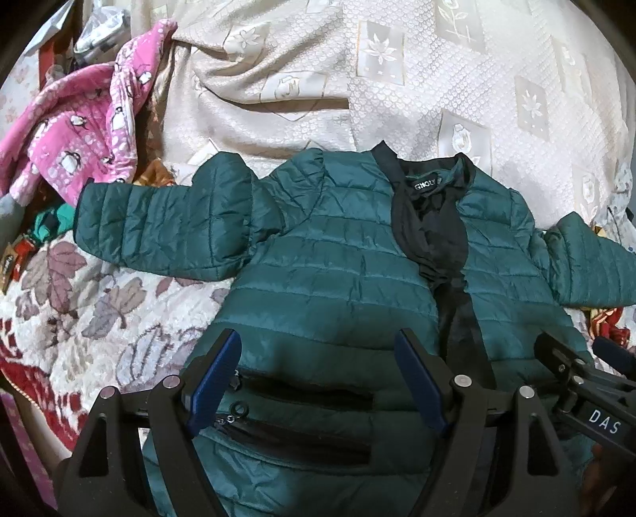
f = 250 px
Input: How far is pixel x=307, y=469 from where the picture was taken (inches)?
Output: 4.6
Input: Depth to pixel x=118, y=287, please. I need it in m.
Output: 0.292
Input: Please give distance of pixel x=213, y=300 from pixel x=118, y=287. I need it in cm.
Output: 20.9
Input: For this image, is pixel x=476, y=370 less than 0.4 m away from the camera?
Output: Yep
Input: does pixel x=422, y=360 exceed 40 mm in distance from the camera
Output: Yep
